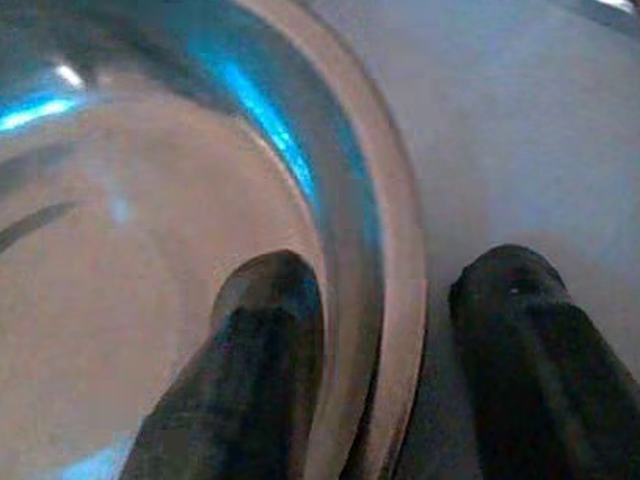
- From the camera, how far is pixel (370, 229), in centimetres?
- 9.9 cm
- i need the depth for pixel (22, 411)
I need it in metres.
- 0.126 m
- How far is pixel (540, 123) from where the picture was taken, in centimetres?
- 11.4 cm
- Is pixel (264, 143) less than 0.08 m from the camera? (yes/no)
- no
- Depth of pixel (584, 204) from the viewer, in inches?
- 4.1 in
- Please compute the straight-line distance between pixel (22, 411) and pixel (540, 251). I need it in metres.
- 0.102 m
